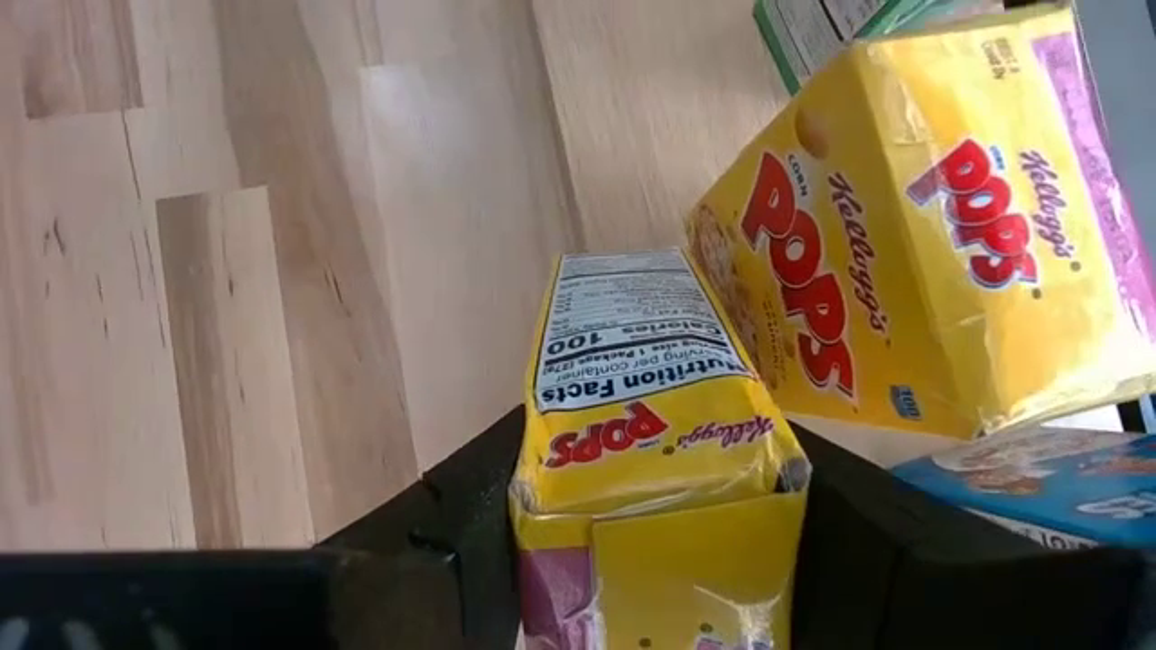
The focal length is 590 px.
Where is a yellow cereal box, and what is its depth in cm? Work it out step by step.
Location: (916, 250)
Endpoints: (866, 42), (964, 437)
Span in pixels = √((964 − 866)² + (437 − 42)²) = 407 px
Real span ≈ 7.0 cm
Distance = focal length × real span / span in pixels = 590 × 7.0 / 407 = 10.1 cm
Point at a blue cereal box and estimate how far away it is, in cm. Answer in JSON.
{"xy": [1057, 481], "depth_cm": 16.7}
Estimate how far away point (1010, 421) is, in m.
0.094
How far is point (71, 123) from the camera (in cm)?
23.7
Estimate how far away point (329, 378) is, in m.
0.240
